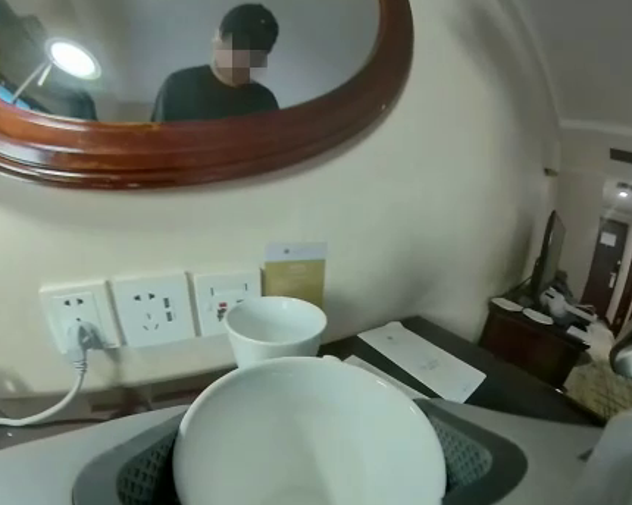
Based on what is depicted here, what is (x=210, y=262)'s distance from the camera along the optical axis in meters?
0.259

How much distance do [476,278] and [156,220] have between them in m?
0.930

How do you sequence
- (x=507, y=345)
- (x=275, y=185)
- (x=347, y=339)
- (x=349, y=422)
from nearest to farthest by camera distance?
(x=349, y=422) < (x=275, y=185) < (x=347, y=339) < (x=507, y=345)

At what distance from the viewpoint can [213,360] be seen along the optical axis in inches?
10.78

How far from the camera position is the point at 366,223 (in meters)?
0.383

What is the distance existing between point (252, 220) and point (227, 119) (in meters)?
0.123

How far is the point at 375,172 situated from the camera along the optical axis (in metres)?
0.375

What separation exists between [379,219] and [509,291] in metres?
1.272

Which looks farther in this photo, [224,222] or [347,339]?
[347,339]

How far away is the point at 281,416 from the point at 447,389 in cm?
29.2

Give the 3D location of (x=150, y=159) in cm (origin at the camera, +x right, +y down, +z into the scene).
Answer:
(-16.3, -10.0, 18.9)

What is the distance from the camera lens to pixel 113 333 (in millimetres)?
197

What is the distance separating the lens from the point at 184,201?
23.4 cm

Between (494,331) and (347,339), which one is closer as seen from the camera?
(347,339)

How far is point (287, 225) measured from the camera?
30.7 centimetres

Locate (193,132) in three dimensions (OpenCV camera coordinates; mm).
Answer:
(-126, -131, 209)

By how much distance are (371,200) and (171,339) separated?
0.371m

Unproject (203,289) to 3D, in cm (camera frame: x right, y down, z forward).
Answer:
(-14.0, 4.3, 25.4)

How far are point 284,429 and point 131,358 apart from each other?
26.2 centimetres

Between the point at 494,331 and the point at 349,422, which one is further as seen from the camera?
the point at 494,331

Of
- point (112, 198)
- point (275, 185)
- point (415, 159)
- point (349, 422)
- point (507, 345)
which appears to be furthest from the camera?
point (507, 345)

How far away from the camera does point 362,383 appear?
0.094 meters

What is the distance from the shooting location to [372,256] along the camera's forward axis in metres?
0.403
